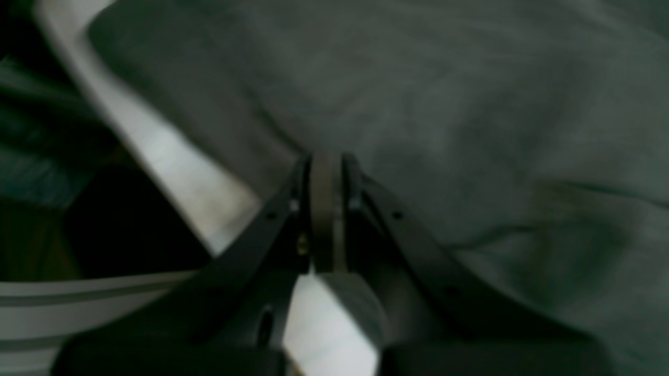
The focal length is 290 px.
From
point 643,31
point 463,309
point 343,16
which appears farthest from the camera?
point 343,16

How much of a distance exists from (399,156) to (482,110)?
0.212ft

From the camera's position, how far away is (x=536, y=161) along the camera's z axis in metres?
0.181

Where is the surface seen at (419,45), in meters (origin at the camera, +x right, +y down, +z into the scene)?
(0.066, -0.111, 0.222)

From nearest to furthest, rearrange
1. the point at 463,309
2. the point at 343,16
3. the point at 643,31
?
the point at 463,309 → the point at 643,31 → the point at 343,16

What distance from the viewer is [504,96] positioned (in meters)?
0.195

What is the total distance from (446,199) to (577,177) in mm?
77

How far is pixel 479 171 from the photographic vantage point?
0.189 meters

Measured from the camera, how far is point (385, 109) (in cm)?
21.4

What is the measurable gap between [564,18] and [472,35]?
5.7cm

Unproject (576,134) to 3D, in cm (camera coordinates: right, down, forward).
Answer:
(15.0, -3.3, 17.7)

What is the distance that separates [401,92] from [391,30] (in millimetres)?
59

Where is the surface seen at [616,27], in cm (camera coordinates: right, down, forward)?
(18.1, -10.3, 18.0)

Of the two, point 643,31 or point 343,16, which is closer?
point 643,31

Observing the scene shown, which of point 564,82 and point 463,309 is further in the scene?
point 564,82

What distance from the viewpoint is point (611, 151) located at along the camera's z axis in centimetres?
17.0

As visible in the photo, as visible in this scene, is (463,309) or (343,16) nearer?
(463,309)

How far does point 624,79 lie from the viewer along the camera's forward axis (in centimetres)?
17.6

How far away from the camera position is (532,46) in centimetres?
19.6

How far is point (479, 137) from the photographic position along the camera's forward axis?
7.64 inches

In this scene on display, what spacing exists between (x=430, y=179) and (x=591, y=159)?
94mm

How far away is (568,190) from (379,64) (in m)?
0.156

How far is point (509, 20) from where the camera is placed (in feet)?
0.672
